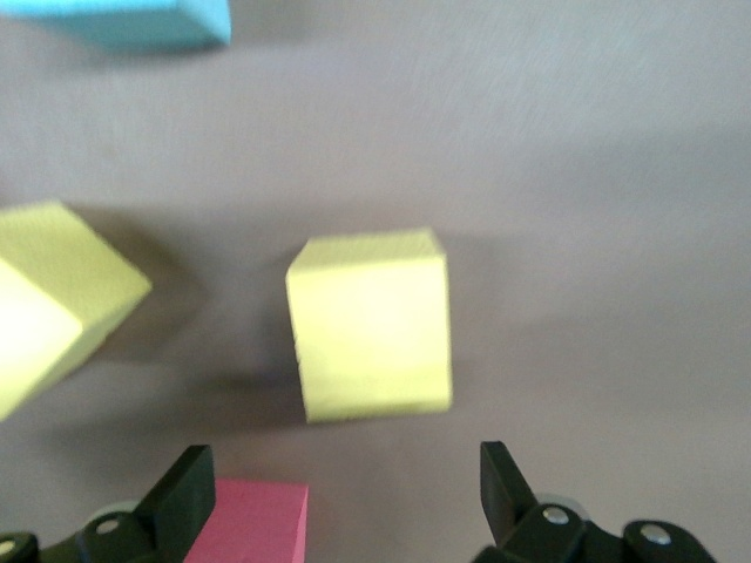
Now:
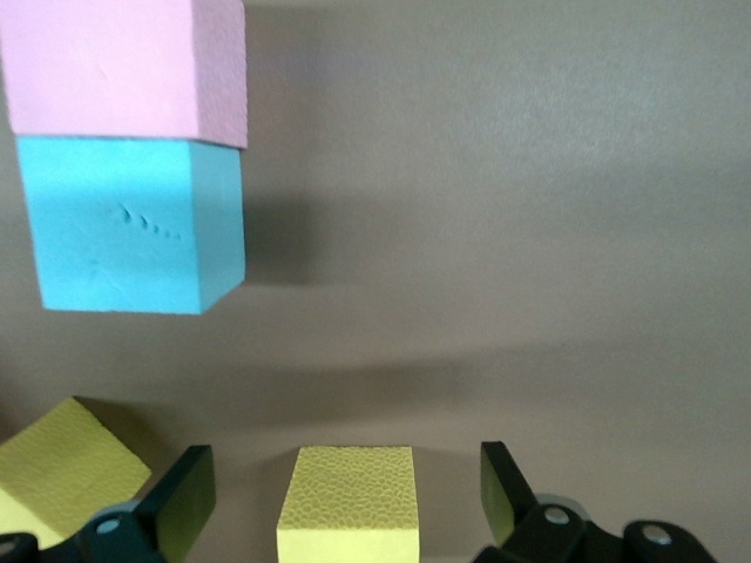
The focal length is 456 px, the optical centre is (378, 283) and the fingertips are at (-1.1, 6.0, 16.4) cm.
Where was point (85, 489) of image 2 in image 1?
[81, 278]
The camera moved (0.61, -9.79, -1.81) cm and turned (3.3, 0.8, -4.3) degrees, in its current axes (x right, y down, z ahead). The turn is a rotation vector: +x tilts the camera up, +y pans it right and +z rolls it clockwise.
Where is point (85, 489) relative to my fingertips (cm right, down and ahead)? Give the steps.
In image 1: (81, 278)
Lens distortion: small
With the camera's turn undone = (81, 278) rotated by (-3.3, -0.8, 4.3) degrees = (72, 282)
Shift in y = 282 - 489 = -207 px
Pixels from centre = 282 - 283 = -1 px
Depth = (focal length * move down - pixels from centre * move ahead) / shift = (456 * (-9.79) - (-1) * (-1.81)) / (-207) = (-4464.24 - 1.81) / (-207) = -4466.05 / (-207) = 21.6 cm
Right of the camera ≈ -14.1 cm
Down from the camera ≈ 9.9 cm
Offset = (right, down, depth) - fingertips = (-14.1, 9.9, 21.6) - (-1.1, 6.0, 16.4) = (-13.0, 3.9, 5.2) cm
Is that point where the fingertips would close? no
